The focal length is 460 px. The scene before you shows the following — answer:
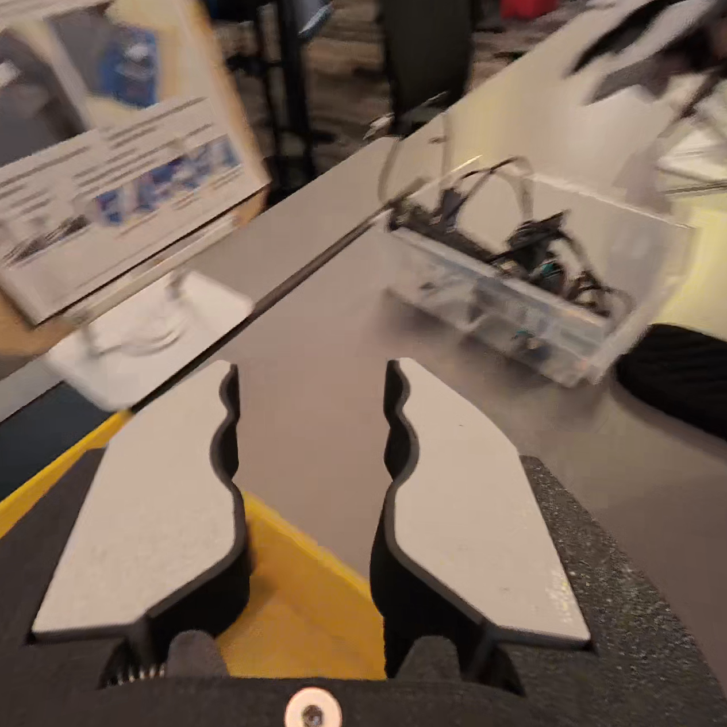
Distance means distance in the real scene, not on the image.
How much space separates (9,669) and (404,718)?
4.7 cm

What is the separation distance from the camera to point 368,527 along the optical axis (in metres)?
0.403

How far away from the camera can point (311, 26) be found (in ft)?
3.166

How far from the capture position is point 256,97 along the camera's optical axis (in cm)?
319.8

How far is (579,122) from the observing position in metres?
1.088

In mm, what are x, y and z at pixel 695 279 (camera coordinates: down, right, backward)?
(-103, 419, -655)

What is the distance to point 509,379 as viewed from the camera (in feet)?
1.743

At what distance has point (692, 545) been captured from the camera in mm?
404

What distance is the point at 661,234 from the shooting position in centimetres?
57.2

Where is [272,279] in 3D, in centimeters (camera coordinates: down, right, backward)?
(-11.5, -13.6, -65.4)

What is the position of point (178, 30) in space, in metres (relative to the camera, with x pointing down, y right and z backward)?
(-0.307, -0.177, -0.438)

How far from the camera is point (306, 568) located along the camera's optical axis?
0.986ft

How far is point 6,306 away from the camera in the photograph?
352mm

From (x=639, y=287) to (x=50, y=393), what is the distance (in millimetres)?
715

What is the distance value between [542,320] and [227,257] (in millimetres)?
449
